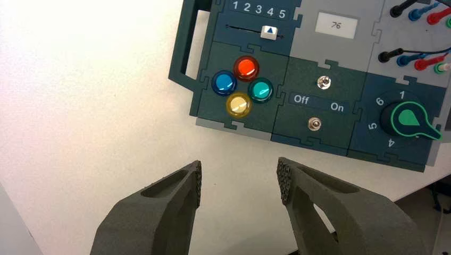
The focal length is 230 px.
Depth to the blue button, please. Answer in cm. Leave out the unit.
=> 28.3
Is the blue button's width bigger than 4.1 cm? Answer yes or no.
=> no
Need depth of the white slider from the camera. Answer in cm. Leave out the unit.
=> 27.1
